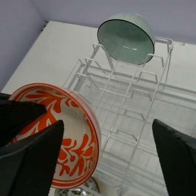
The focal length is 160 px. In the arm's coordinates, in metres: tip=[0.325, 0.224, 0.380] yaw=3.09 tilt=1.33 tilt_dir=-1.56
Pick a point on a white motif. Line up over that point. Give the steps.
White motif: at (74, 139)
Where the gripper would land: (138, 158)
Gap right in the picture: about -0.055 m
Gap up in the picture: about -0.006 m, after correcting for the viewing angle (in raw pixels, the point is above the landing spot)
Picture right, in the arm's axes = (cos(yaw), sin(yaw)) = (cos(3.09), sin(3.09)) = (-0.999, 0.052)
Picture up, in the arm's axes = (-sin(yaw), cos(yaw)) = (-0.052, -0.999)
Move = gap right * picture right + gap up * picture up = -0.055 * (-0.999, 0.052) + (-0.006) * (-0.052, -0.999) = (0.055, 0.003) m
Goal = tip + move = (0.325, 0.224) + (0.055, 0.003) = (0.380, 0.227) m
Distance to move = sqrt(0.055^2 + 0.003^2) = 0.055 m
Lined up before the move (within 0.02 m)? 0.055 >= 0.02, so no
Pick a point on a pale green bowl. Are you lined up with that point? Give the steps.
Pale green bowl: at (126, 37)
Where the gripper would land: (138, 158)
Gap right in the picture: about 0.013 m, after correcting for the viewing angle (in raw pixels, the point is left of the landing spot)
Gap up in the picture: about 0.203 m
Picture right, in the arm's axes = (cos(yaw), sin(yaw)) = (cos(3.09), sin(3.09)) = (-0.999, 0.052)
Picture up, in the arm's axes = (-sin(yaw), cos(yaw)) = (-0.052, -0.999)
Move = gap right * picture right + gap up * picture up = 0.013 * (-0.999, 0.052) + 0.203 * (-0.052, -0.999) = (-0.024, -0.202) m
Goal = tip + move = (0.325, 0.224) + (-0.024, -0.202) = (0.301, 0.022) m
Distance to move = sqrt((-0.024)^2 + (-0.202)^2) = 0.203 m
Lined up (within 0.02 m)? 0.203 >= 0.02, so no
